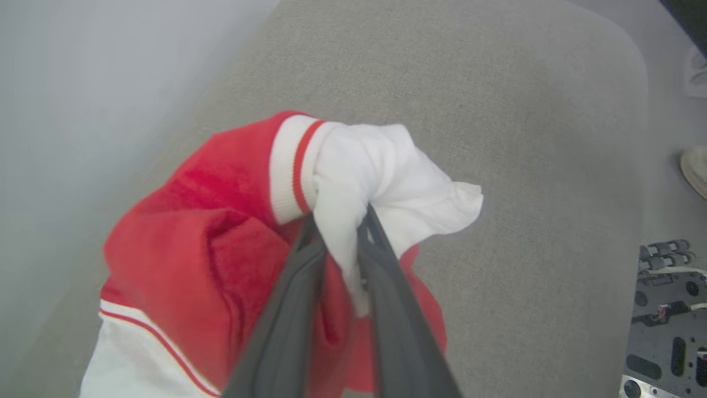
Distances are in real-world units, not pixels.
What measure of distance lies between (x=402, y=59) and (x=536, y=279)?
0.918 ft

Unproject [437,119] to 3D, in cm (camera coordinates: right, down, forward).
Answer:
(9.6, -8.0, 29.6)

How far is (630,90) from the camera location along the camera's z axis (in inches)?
12.72

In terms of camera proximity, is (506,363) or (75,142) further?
(75,142)

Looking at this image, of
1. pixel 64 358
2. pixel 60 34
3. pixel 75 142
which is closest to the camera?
pixel 64 358

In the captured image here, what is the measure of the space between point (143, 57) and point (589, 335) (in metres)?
0.61

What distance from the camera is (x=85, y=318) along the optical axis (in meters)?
0.23

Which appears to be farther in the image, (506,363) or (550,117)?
(550,117)

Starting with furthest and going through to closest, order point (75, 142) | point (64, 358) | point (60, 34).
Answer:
point (75, 142) > point (60, 34) > point (64, 358)

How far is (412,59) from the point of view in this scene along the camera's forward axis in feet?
1.08

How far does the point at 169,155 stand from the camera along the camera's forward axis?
0.29 meters

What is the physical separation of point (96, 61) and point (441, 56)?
0.43 metres

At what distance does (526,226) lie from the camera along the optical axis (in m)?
0.26

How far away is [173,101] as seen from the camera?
17.44 inches

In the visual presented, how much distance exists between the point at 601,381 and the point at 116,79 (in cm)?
63.4

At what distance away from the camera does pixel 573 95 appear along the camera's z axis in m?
0.32

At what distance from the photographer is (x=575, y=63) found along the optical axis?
0.34 metres

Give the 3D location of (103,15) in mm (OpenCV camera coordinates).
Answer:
(-292, -209, 302)

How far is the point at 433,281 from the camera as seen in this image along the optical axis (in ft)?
0.77

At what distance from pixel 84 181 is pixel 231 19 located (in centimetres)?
34.4

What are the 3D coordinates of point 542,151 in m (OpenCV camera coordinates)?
(0.210, -0.044, 0.290)

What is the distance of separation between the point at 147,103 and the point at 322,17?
0.961ft
